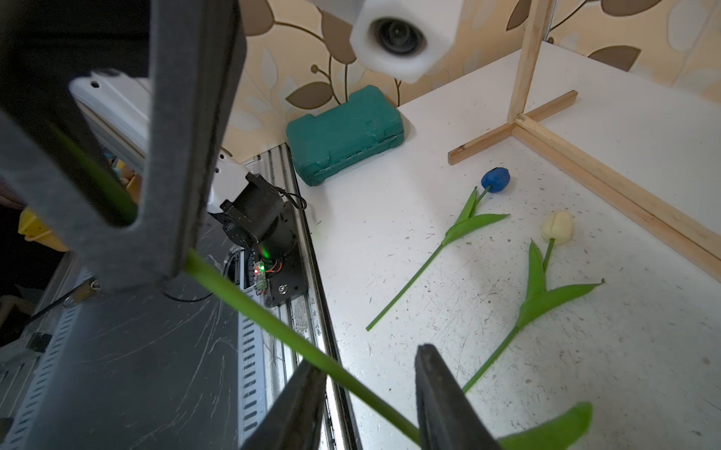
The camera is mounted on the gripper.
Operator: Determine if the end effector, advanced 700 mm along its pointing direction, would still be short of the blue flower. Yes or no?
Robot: no
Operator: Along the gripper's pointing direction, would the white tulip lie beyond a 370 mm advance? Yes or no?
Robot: no
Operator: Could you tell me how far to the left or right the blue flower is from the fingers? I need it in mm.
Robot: right 203 mm
